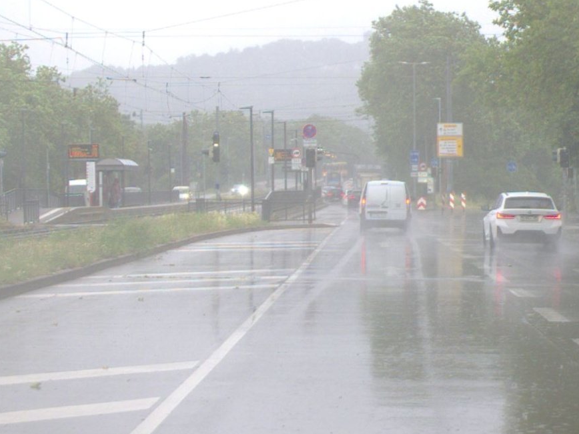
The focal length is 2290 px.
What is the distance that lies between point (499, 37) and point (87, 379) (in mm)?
4309

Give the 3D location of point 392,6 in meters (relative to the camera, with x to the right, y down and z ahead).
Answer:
(0.84, -1.70, 18.58)

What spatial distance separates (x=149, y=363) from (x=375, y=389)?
210 centimetres

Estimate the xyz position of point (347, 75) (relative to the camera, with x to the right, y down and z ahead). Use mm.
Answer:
(470, -1150, 18655)

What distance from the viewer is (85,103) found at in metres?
19.0

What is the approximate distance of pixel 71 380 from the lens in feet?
58.6

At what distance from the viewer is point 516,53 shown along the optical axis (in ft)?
60.9

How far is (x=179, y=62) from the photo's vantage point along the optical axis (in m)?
18.6

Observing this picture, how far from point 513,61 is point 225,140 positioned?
2.44 meters

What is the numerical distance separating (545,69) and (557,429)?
293 centimetres

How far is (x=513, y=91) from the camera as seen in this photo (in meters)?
18.5

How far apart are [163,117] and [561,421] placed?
406 centimetres

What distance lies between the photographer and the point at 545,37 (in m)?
18.5

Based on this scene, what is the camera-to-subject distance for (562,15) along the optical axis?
18.5m

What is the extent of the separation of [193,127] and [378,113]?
5.05 ft

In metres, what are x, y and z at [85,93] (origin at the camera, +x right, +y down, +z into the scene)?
(-1.65, -1.00, 18.60)

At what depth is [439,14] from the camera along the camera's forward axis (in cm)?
1857

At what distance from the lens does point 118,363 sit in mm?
19256
